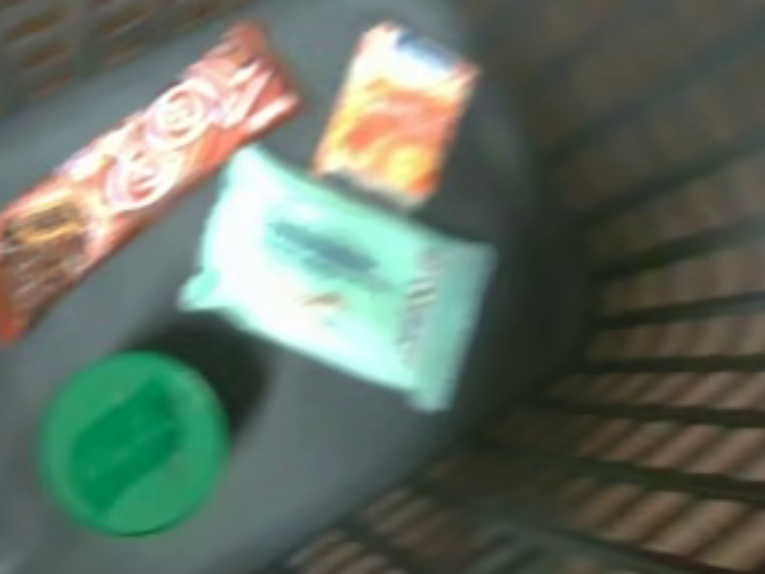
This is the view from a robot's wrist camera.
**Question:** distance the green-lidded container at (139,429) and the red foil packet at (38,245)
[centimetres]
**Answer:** about 11.1 centimetres

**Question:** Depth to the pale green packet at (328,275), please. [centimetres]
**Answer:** about 39.5 centimetres

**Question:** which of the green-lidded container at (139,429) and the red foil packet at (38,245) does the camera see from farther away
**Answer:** the red foil packet

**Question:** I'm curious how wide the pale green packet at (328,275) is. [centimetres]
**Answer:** about 7.5 centimetres

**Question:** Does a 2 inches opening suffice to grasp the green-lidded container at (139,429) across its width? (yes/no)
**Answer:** no

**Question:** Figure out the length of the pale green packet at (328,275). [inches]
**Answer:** about 5.2 inches

